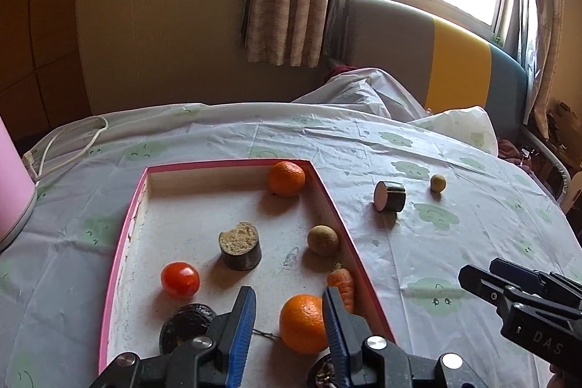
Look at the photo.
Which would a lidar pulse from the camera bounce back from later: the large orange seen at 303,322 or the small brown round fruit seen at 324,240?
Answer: The small brown round fruit.
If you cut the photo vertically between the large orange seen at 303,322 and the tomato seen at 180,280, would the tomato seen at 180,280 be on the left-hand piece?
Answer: Yes.
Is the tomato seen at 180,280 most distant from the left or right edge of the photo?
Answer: Right.
